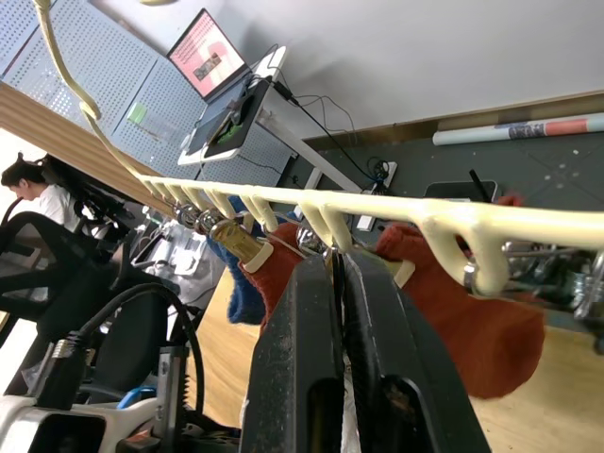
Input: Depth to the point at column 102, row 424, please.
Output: about 171 mm
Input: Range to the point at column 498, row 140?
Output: about 1155 mm
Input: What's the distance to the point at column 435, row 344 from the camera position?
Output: about 65 mm
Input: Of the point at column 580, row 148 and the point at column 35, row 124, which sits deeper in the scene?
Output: the point at column 580, row 148
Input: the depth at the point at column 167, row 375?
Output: about 192 mm
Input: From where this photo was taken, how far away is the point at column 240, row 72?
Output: about 1272 mm
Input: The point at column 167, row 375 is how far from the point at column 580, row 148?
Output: about 1163 mm
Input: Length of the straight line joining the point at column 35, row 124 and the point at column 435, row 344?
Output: about 499 mm
